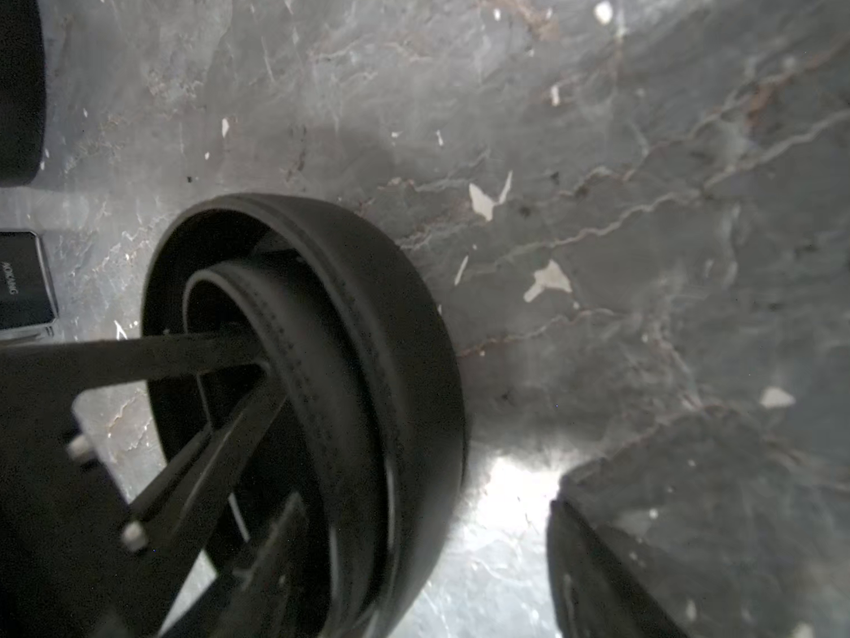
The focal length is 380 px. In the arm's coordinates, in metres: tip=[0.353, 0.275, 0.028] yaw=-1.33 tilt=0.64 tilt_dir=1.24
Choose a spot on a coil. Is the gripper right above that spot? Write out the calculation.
Coil: pixel (378, 335)
Spot straight below the gripper: (453, 496)
Error right in the image ≈ -0.010 m
Error up in the image ≈ 0.044 m
Image right, in the arm's axes = (cos(yaw), sin(yaw)) = (cos(-1.33), sin(-1.33)) = (0.238, -0.971)
Image up, in the arm's axes = (-sin(yaw), cos(yaw)) = (0.971, 0.238)
Move = error right × image right + error up × image up = -0.010 × (0.238, -0.971) + 0.044 × (0.971, 0.238) = (0.040, 0.020) m
Goal = tip + move = (0.353, 0.275) + (0.040, 0.020) = (0.393, 0.295) m
Length of the move = √(0.040² + 0.020²) = 0.045 m
Lined up (within 0.02 m)? 0.045 ≥ 0.02, so no
